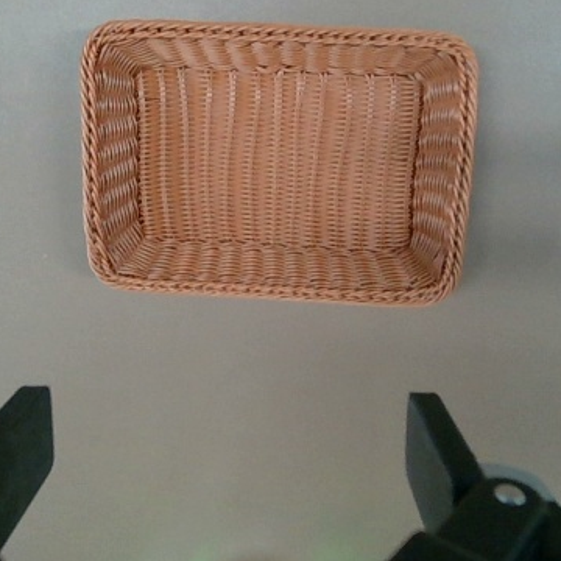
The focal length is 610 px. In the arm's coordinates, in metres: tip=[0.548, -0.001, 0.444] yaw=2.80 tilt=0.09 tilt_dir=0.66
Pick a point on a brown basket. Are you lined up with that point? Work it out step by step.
Brown basket: at (265, 159)
Going straight down, the gripper lands at: (278, 187)
Offset right in the image ≈ -0.012 m
Offset up in the image ≈ 0.028 m
Image right, in the arm's axes = (cos(yaw), sin(yaw)) = (cos(2.80), sin(2.80)) = (-0.942, 0.335)
Image up, in the arm's axes = (-sin(yaw), cos(yaw)) = (-0.335, -0.942)
Move = offset right · image right + offset up · image up = -0.012 · (-0.942, 0.335) + 0.028 · (-0.335, -0.942) = (0.002, -0.030) m
Goal = tip + move = (0.548, -0.001) + (0.002, -0.030) = (0.550, -0.031) m
Distance to move = √(0.002² + (-0.030)²) = 0.030 m
Lined up (within 0.02 m)? 0.030 ≥ 0.02, so no
